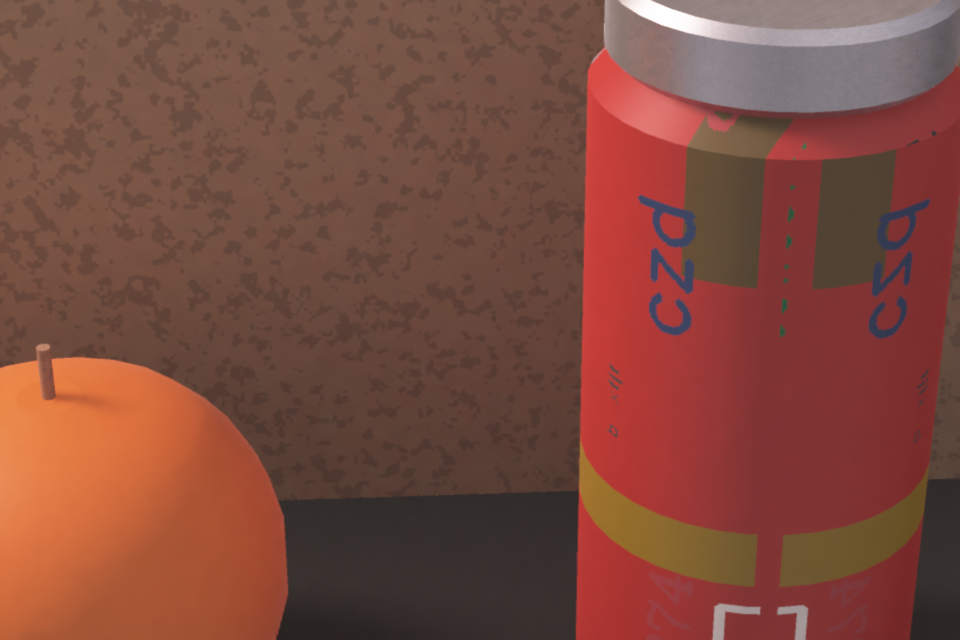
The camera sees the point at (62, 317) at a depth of 474 mm.
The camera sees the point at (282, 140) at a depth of 456 mm.
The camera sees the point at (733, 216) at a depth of 352 mm.
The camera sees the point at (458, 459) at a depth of 497 mm.
